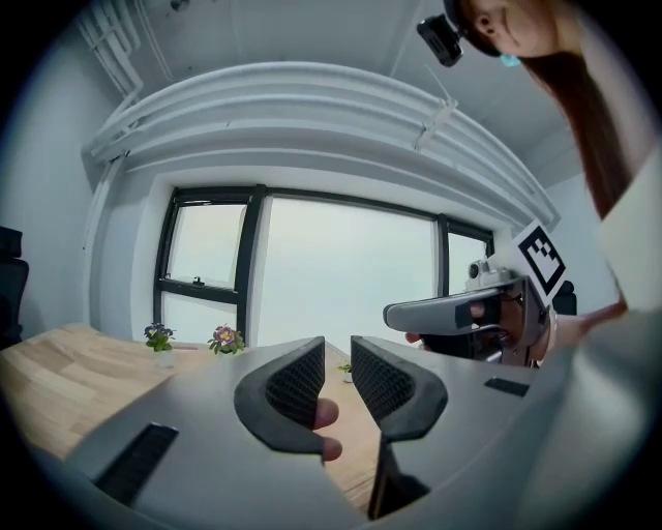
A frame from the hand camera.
> Compute the norm of the vector from the spot at column 343, row 197 to the spot at column 305, row 184. (in inches) No need to be exact.
13 in.
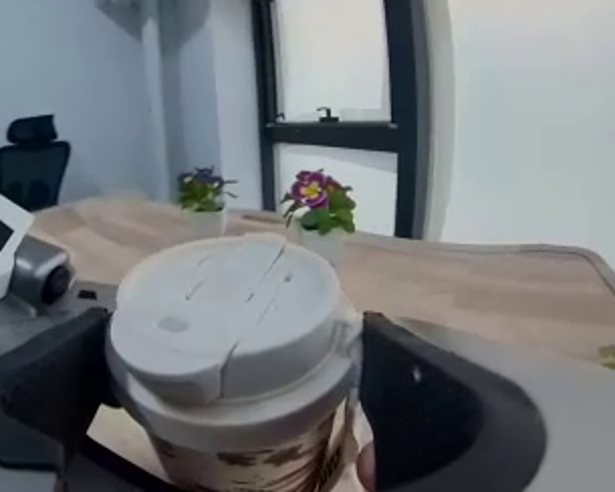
> Compute the norm of the vector from the spot at column 148, row 152 to the spot at column 365, row 113. (in inches) No need to be exact.
74 in.
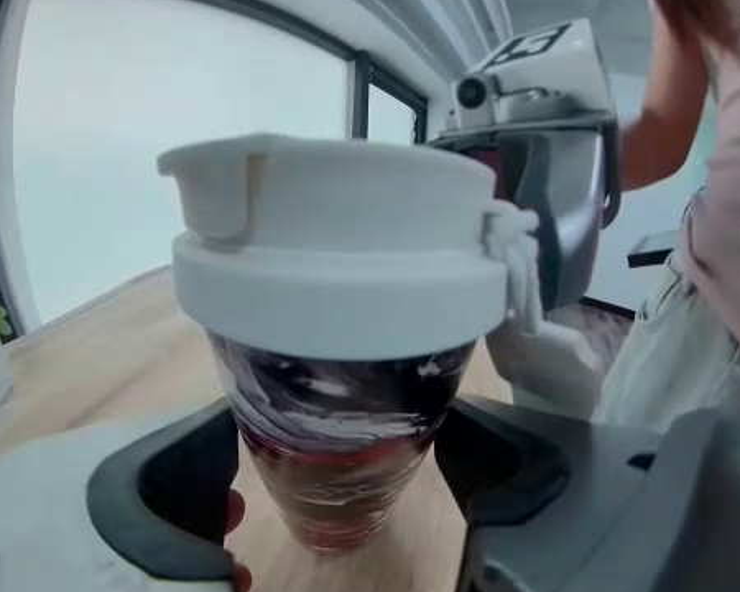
> Compute the norm of the vector from the spot at column 362, row 71 to the spot at column 309, row 96. (in inches) No need to be exact.
17 in.
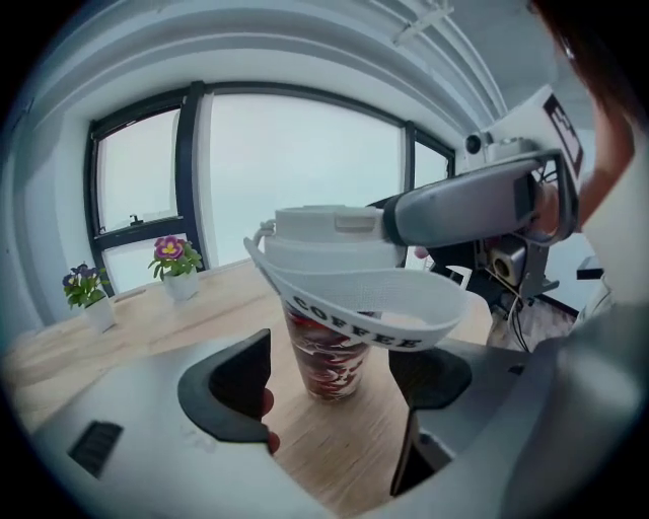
> Compute the norm of the vector from the spot at column 207, row 223 to the spot at column 409, row 181. (in inches) No need to be exact.
64 in.
